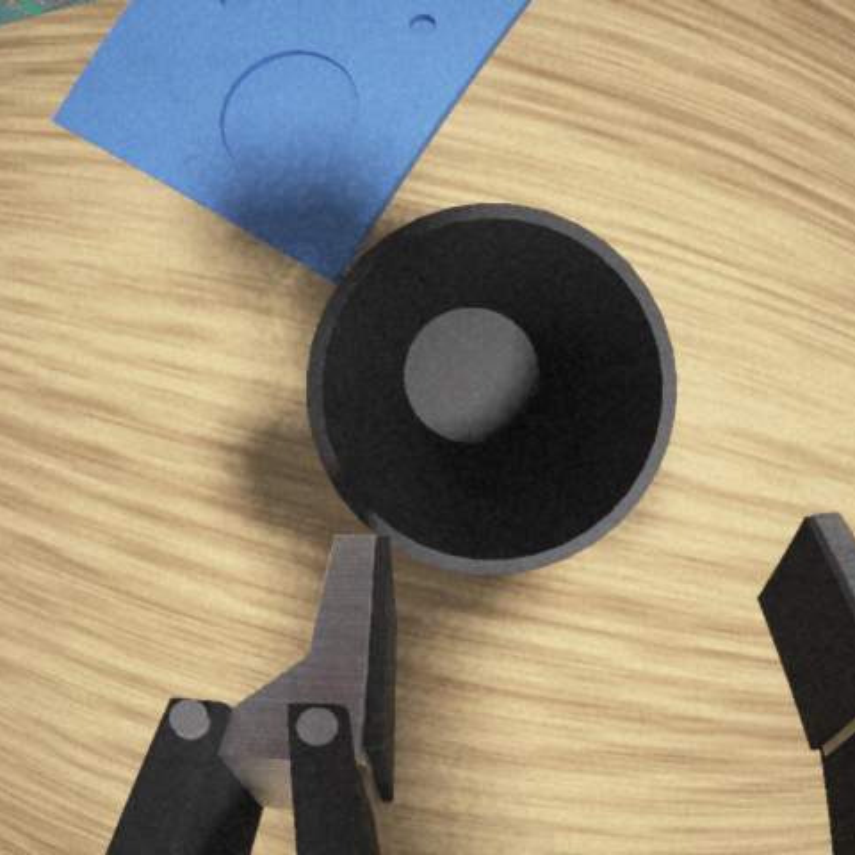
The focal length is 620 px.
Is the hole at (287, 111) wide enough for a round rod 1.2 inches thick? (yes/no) yes
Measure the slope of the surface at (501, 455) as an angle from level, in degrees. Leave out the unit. 83
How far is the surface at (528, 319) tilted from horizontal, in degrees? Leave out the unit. 83
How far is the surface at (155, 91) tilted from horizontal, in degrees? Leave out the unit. 0
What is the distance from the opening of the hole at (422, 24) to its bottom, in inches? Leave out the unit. 0.2
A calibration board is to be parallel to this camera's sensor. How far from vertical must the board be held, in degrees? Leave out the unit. 83
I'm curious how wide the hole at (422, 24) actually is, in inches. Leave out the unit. 0.4
